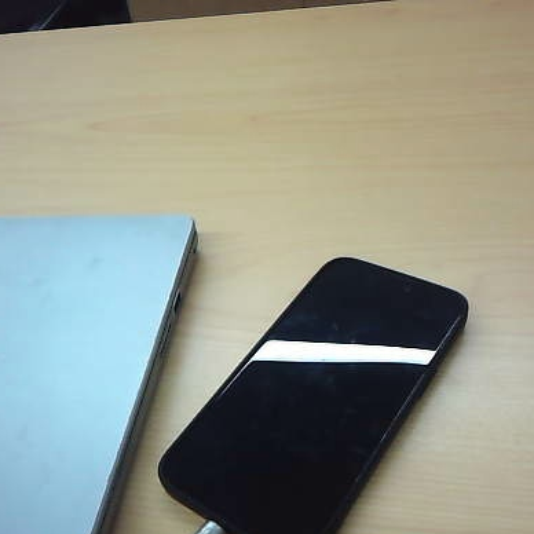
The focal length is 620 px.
narrower than 0.13 m, the phone @ (315, 406)? True or false?
Answer:
True
what is distance of the phone @ (315, 406) to the camera
Answer:
Approx. 0.281 m
